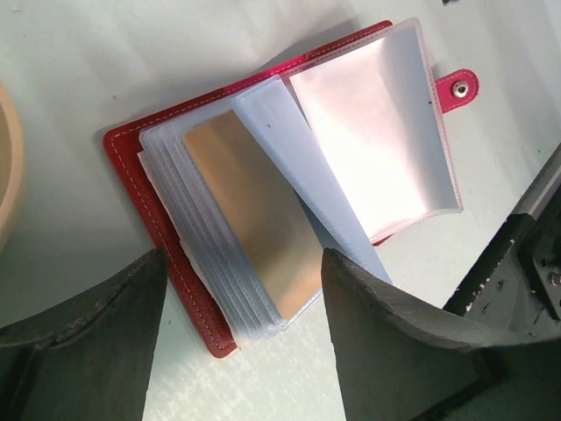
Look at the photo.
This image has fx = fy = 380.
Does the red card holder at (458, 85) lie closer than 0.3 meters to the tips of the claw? yes
